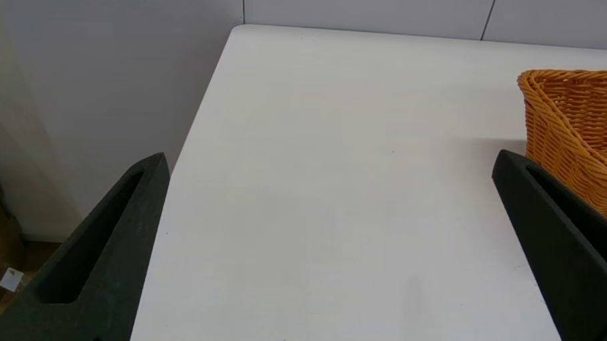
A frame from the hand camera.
What's the extra depth of the surface at (x=153, y=16) beyond the surface at (x=600, y=293)? I need it in centimetres. -> 64.7 centimetres.
Okay, the surface at (x=537, y=151) versus the surface at (x=534, y=290): which one's closer to the camera? -> The surface at (x=534, y=290).
Check if the surface at (x=503, y=83) is closer to camera than the surface at (x=23, y=323). -> No.
